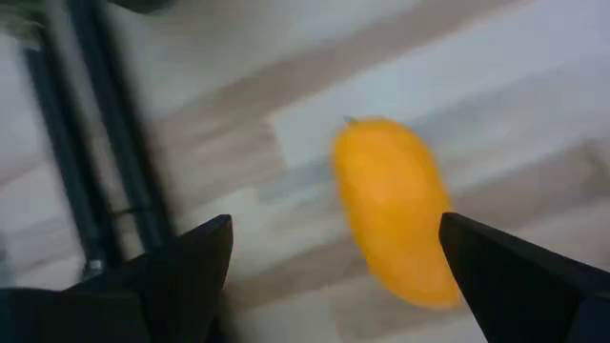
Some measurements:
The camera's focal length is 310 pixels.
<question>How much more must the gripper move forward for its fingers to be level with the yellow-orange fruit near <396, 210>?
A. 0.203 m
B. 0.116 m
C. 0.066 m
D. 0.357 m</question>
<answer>C.</answer>
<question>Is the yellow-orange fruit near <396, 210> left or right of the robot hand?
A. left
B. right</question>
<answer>B.</answer>
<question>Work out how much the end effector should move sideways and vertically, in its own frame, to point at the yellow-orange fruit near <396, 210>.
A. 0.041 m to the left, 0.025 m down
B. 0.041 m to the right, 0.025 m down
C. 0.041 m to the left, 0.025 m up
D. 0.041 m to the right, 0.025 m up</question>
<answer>B.</answer>
